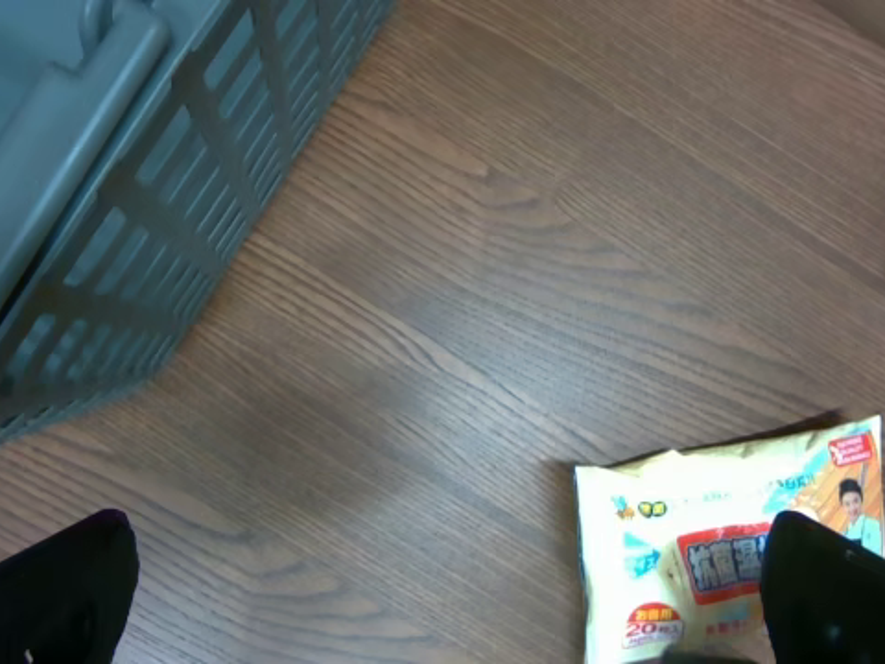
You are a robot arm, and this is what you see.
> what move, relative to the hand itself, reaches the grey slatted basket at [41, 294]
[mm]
To get to the grey slatted basket: 102 mm left, 14 mm up and 72 mm forward.
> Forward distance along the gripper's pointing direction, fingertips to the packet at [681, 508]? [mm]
236 mm forward.
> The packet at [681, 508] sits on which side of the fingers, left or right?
right
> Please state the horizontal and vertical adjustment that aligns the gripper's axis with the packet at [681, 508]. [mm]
To line the gripper up with the packet at [681, 508] in its own frame, it should move 162 mm right and 207 mm down.
